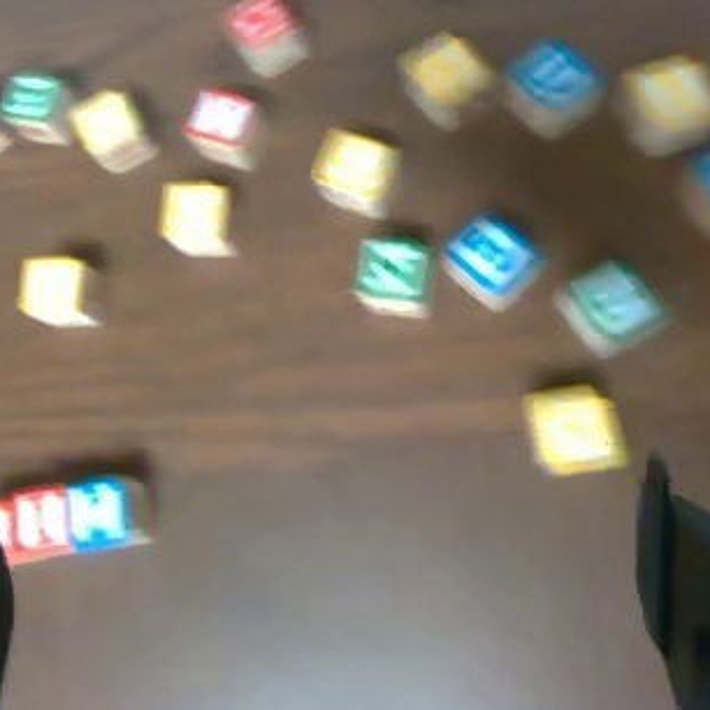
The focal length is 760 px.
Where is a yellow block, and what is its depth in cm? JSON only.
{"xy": [446, 70], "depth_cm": 39.5}
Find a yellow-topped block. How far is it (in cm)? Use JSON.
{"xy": [196, 200], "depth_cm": 40.4}
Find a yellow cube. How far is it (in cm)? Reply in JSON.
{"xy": [571, 414], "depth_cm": 34.2}
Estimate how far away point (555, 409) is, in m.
0.343
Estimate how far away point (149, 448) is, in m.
0.405
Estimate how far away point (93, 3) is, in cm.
49.6
